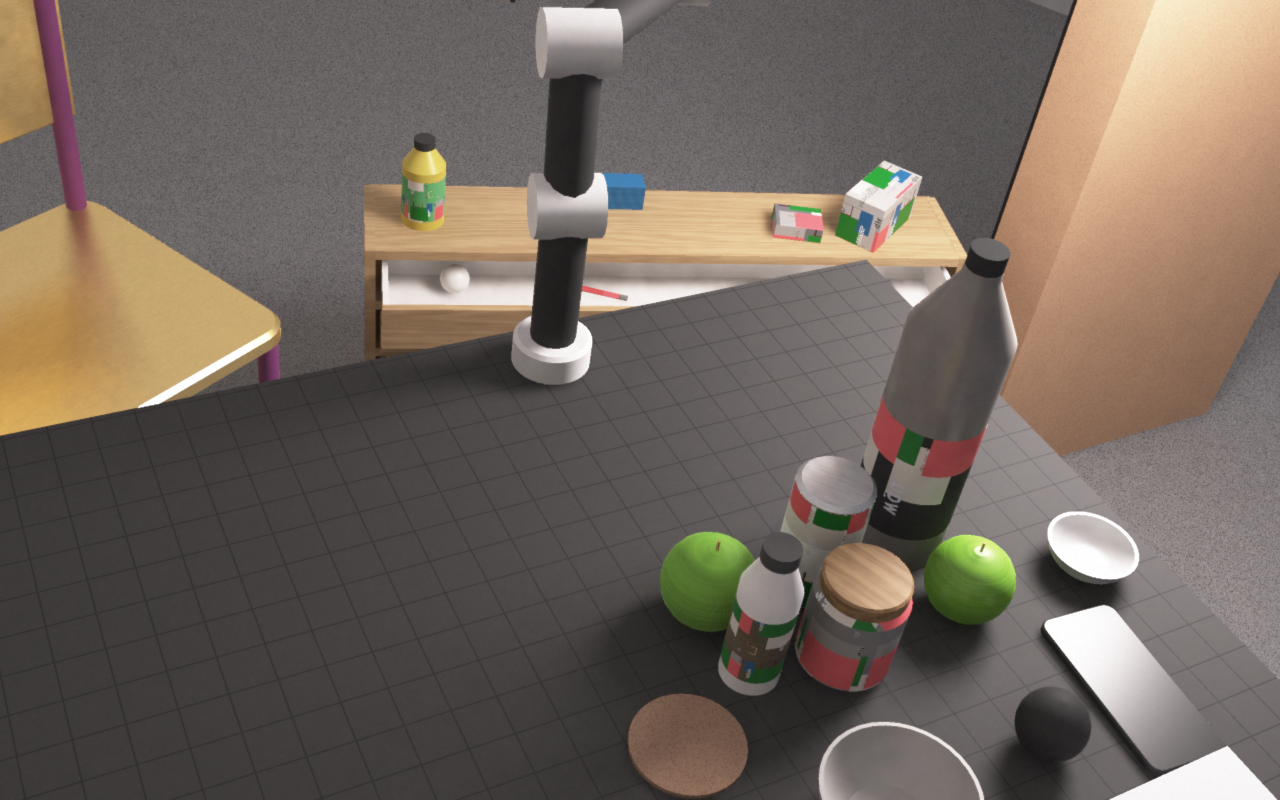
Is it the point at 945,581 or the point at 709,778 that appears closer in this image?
the point at 709,778

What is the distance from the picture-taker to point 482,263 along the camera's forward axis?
81.64 inches

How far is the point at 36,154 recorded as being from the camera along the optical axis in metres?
2.837

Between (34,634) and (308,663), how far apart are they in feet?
0.674

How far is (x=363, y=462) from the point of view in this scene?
122.8cm

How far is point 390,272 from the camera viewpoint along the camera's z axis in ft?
6.755

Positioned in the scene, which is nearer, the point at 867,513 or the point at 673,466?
the point at 867,513

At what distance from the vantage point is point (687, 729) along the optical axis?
1.050m

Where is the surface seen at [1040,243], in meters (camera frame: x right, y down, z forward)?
(0.617, -0.241, 2.138)

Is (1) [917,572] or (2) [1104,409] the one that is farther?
(2) [1104,409]

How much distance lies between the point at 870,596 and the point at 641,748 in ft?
0.676

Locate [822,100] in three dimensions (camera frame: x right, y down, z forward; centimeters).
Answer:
(45.2, -74.2, 344.0)

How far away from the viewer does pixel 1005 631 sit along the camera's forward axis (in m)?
1.172

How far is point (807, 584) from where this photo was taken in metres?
1.139

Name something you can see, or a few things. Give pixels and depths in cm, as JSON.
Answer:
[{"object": "can", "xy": [827, 510], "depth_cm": 108.4}, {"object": "ball", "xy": [1052, 724], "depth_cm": 104.0}]

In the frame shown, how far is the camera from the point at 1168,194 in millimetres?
2143

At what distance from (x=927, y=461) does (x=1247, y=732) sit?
0.338 metres

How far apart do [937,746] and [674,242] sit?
3.820 ft
